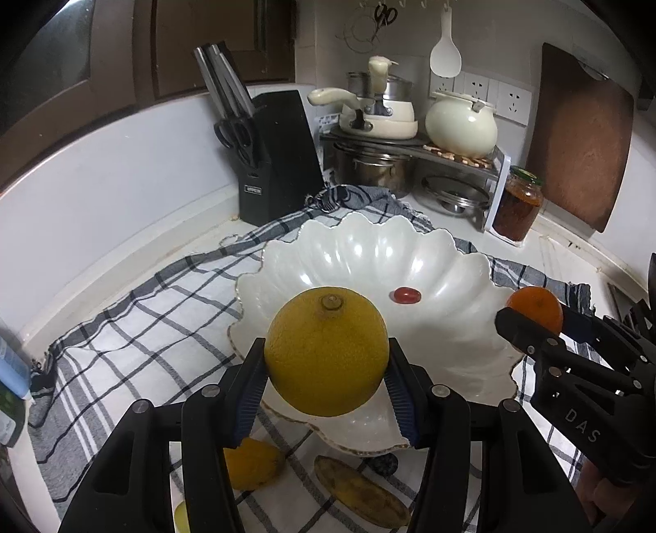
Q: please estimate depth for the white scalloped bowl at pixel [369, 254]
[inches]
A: 12.9
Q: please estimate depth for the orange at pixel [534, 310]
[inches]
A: 4.6
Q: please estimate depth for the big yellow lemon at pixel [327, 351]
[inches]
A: 3.3
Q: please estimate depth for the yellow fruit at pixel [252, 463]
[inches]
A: 5.7
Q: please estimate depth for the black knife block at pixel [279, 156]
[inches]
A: 14.3
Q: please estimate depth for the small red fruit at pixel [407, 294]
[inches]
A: 11.2
